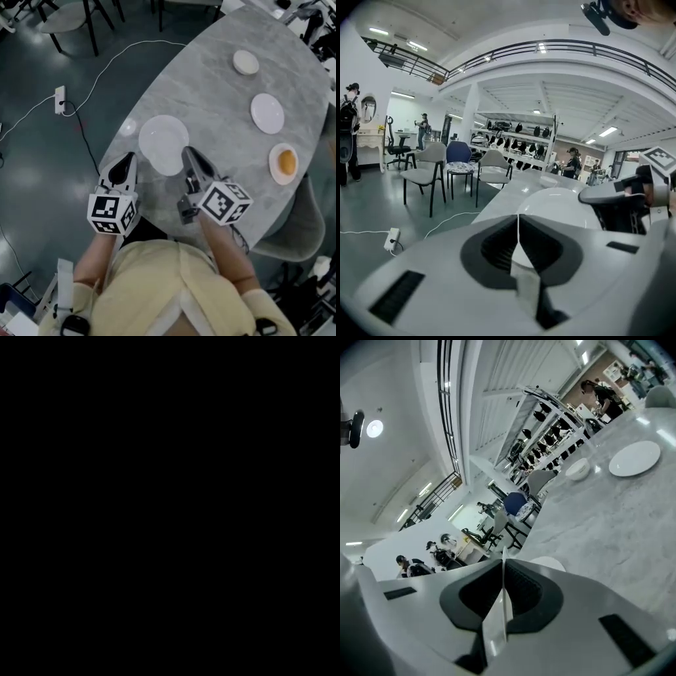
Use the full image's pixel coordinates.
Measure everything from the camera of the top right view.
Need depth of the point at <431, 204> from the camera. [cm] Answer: 90.8 cm
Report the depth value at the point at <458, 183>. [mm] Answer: 1939 mm
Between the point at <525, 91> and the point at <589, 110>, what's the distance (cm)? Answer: 203.3 cm
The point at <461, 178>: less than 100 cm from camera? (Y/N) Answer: N
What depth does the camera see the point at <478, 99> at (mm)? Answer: 2247 mm
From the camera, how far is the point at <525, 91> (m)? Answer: 2.437 m
